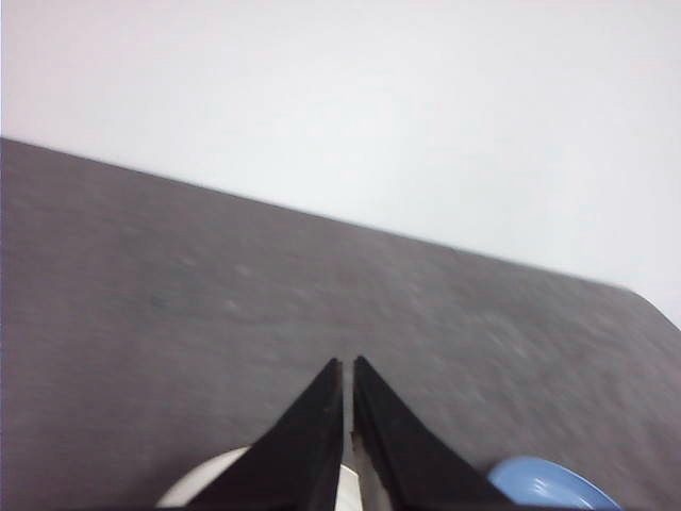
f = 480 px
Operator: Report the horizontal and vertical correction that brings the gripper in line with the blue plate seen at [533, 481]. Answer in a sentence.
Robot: To point right at the blue plate seen at [533, 481], I need to shift 180 mm right and 303 mm down.
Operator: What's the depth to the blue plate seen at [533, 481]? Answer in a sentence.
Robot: From where the picture was taken, the blue plate seen at [533, 481] is about 476 mm away.
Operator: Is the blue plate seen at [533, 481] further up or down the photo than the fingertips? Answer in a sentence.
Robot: In the photo, the blue plate seen at [533, 481] appears further down.
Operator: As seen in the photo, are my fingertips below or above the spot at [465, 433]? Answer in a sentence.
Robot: The fingertips appear above the spot at [465, 433] in the photo.
